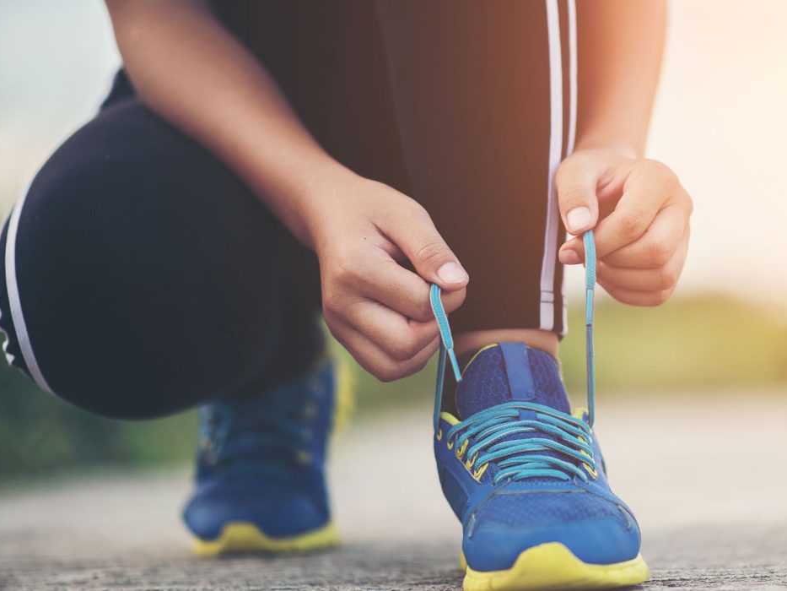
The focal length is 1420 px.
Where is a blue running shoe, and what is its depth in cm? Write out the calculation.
Position in the image: (264, 469)
Endpoints: (232, 550), (327, 360)
Size in pixels = sqrt((327 - 232)^2 + (550 - 360)^2) = 212 px
Physical size: about 15.0 cm
Distance from the camera = focal length * physical size / size in pixels = 1420 * 15.0 / 212 = 100.5 cm
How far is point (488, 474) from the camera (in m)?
0.733
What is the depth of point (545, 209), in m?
0.775
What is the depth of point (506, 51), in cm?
79.0
